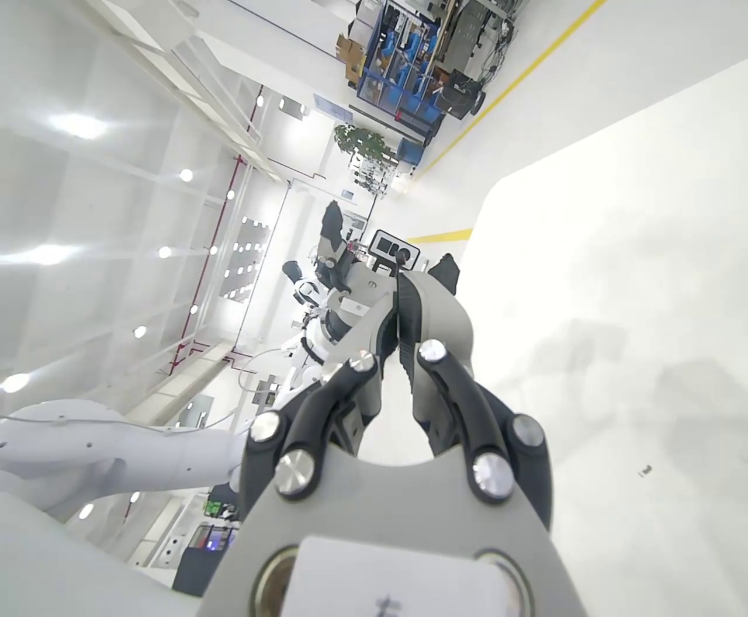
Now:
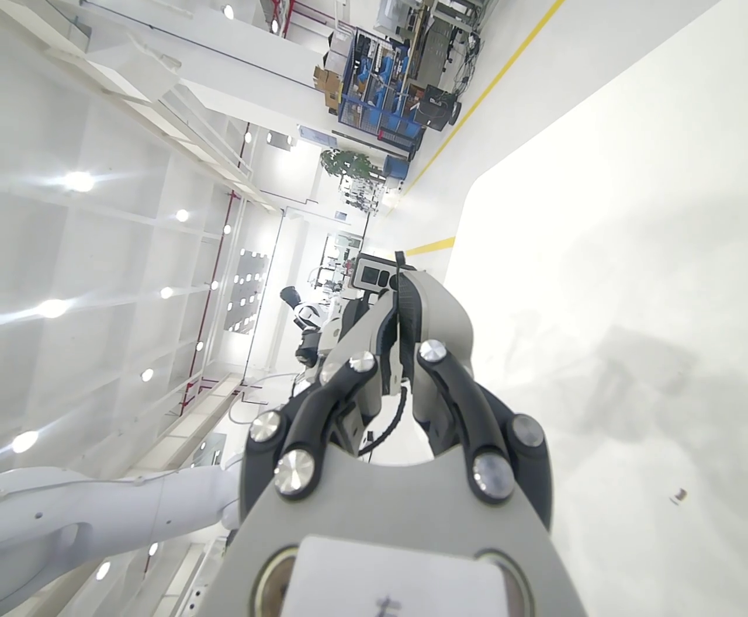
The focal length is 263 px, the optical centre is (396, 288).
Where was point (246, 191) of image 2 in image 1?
[254, 158]
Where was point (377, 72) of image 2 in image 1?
[403, 49]
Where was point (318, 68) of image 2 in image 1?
[342, 36]
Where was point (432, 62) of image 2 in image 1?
[461, 45]
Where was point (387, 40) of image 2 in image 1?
[417, 15]
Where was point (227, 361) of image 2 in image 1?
[220, 327]
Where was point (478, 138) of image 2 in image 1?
[497, 133]
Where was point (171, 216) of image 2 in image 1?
[175, 175]
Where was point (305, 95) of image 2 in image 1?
[325, 64]
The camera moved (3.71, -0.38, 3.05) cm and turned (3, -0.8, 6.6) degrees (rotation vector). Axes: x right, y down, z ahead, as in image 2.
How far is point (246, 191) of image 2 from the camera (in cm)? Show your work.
In image 1: (254, 158)
Lens distortion: small
Without the rotation = (254, 158) rotated by (-3, 0.8, -6.6) degrees = (249, 192)
Parallax in x = 249 - 246 = 3 px, too small to triangulate
Depth by eye ≈ 657.0 cm
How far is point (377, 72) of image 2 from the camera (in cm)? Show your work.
In image 1: (403, 49)
Lens distortion: small
Without the rotation = (403, 49) rotated by (-3, 0.8, -6.6) degrees = (381, 74)
Parallax in x = 381 - 377 = 4 px, too small to triangulate
Depth by eye ≈ 389.2 cm
